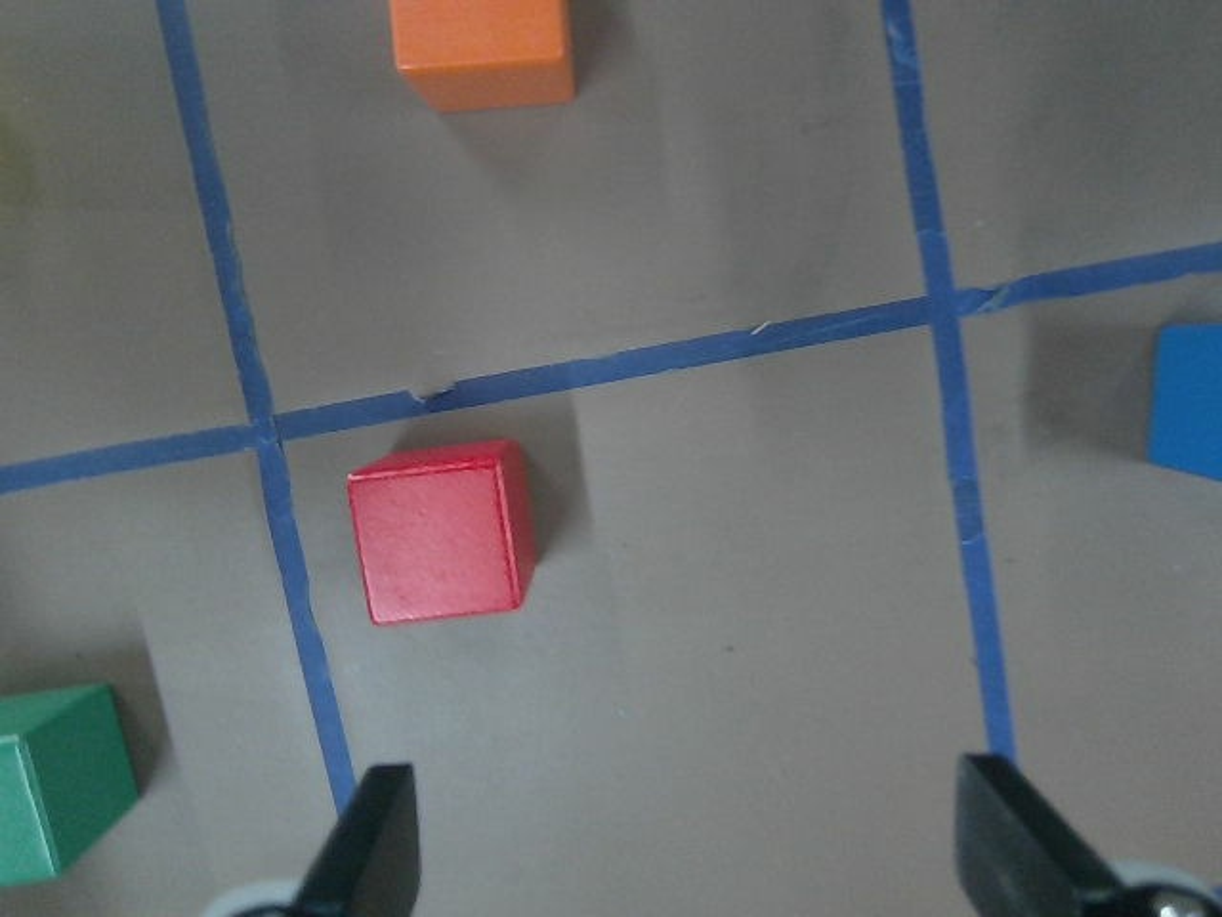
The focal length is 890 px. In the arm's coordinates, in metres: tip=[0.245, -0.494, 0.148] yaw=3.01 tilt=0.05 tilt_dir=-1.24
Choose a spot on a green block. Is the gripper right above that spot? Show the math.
Green block: pixel (65, 768)
Going straight down, the gripper lands at: (659, 588)
Gap right in the picture ≈ -0.204 m
Gap up in the picture ≈ -0.052 m
Picture right, in the arm's axes = (cos(yaw), sin(yaw)) = (cos(3.01), sin(3.01)) = (-0.991, 0.131)
Picture up, in the arm's axes = (-sin(yaw), cos(yaw)) = (-0.131, -0.991)
Move = gap right × picture right + gap up × picture up = -0.204 × (-0.991, 0.131) + (-0.052) × (-0.131, -0.991) = (0.209, 0.025) m
Target = tip + move = (0.245, -0.494) + (0.209, 0.025) = (0.454, -0.469) m
Distance to move = √(0.209² + 0.025²) = 0.210 m
Lined up (within 0.02 m)? 0.210 ≥ 0.02, so no
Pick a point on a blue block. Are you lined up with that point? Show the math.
Blue block: pixel (1186, 425)
Going straight down, the gripper lands at: (659, 588)
Gap right in the picture ≈ 0.173 m
Gap up in the picture ≈ 0.056 m
Picture right, in the arm's axes = (cos(yaw), sin(yaw)) = (cos(3.01), sin(3.01)) = (-0.991, 0.131)
Picture up, in the arm's axes = (-sin(yaw), cos(yaw)) = (-0.131, -0.991)
Move = gap right × picture right + gap up × picture up = 0.173 × (-0.991, 0.131) + 0.056 × (-0.131, -0.991) = (-0.179, -0.033) m
Target = tip + move = (0.245, -0.494) + (-0.179, -0.033) = (0.066, -0.527) m
Distance to move = √((-0.179)² + (-0.033)²) = 0.182 m
Lined up (within 0.02 m)? 0.182 ≥ 0.02, so no
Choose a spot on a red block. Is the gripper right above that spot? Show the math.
Red block: pixel (440, 514)
Going straight down, the gripper lands at: (659, 588)
Gap right in the picture ≈ -0.068 m
Gap up in the picture ≈ 0.034 m
Picture right, in the arm's axes = (cos(yaw), sin(yaw)) = (cos(3.01), sin(3.01)) = (-0.991, 0.131)
Picture up, in the arm's axes = (-sin(yaw), cos(yaw)) = (-0.131, -0.991)
Move = gap right × picture right + gap up × picture up = -0.068 × (-0.991, 0.131) + 0.034 × (-0.131, -0.991) = (0.063, -0.043) m
Target = tip + move = (0.245, -0.494) + (0.063, -0.043) = (0.308, -0.537) m
Distance to move = √(0.063² + (-0.043)²) = 0.076 m
Lined up (within 0.02 m)? 0.076 ≥ 0.02, so no
